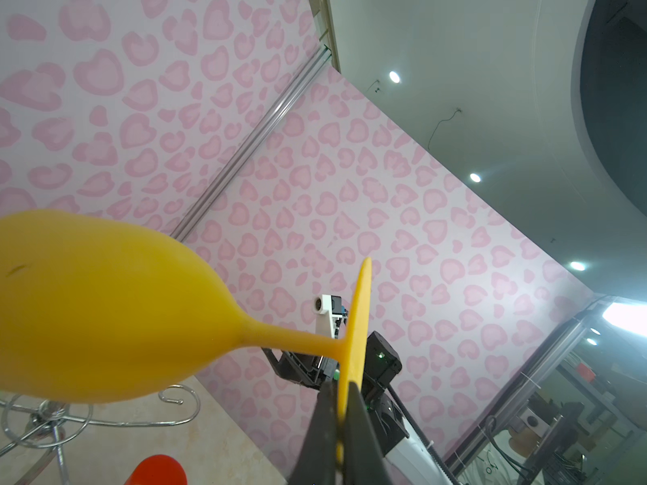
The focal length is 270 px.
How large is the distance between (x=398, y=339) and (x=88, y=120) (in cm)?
84.8

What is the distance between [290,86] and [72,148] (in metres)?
0.559

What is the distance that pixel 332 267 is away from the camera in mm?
841

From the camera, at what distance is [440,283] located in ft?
2.588

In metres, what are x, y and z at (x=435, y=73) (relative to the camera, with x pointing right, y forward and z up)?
(0.930, 2.199, 1.306)

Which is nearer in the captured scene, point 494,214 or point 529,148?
point 494,214

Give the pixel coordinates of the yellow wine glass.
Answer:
(85, 310)

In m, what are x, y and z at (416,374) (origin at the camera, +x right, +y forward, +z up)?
(0.275, 0.786, -0.365)

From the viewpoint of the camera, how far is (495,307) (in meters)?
0.757

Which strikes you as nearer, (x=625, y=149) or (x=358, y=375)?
(x=358, y=375)

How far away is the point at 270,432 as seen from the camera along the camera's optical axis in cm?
84.1

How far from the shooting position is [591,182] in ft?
6.264

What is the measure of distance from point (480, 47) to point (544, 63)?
400 millimetres

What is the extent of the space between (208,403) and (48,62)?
764 millimetres

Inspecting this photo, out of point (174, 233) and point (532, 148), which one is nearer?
point (174, 233)

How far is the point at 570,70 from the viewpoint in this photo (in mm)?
1440

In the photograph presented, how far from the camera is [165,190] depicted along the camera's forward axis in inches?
29.29

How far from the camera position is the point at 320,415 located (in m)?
0.076
